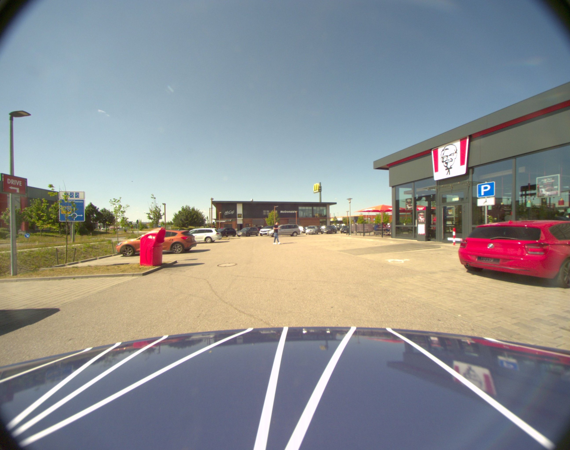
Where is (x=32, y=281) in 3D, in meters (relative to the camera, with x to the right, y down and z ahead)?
(-8.45, 1.81, 6.67)

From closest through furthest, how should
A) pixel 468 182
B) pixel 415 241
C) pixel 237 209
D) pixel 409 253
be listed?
pixel 409 253 < pixel 468 182 < pixel 415 241 < pixel 237 209

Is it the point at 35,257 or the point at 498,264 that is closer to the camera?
the point at 498,264

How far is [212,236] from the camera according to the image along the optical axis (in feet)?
63.7

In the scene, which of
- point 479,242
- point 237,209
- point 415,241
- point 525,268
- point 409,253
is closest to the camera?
point 525,268

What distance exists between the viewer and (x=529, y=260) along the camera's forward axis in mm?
3973

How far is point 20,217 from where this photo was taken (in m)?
37.5

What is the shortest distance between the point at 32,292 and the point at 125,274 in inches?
81.1

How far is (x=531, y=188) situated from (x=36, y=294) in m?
19.1

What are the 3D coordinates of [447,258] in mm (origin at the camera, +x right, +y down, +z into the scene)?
(6654, 1303, 8246)

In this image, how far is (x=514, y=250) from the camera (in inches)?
172

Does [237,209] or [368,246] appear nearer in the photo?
[368,246]

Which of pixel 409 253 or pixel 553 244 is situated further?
pixel 409 253

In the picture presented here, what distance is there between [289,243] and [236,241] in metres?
6.91

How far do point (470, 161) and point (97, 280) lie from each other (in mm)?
16880

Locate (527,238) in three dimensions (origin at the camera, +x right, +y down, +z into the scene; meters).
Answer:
(5.17, 0.24, 4.30)

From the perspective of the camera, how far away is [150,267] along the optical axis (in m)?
7.55

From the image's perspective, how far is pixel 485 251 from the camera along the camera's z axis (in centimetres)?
482

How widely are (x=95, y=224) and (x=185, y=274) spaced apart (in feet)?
248

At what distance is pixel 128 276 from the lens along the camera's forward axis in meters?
6.90

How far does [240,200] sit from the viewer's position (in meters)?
61.0

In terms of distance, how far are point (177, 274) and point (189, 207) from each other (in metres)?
42.7

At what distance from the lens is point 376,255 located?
9506 millimetres
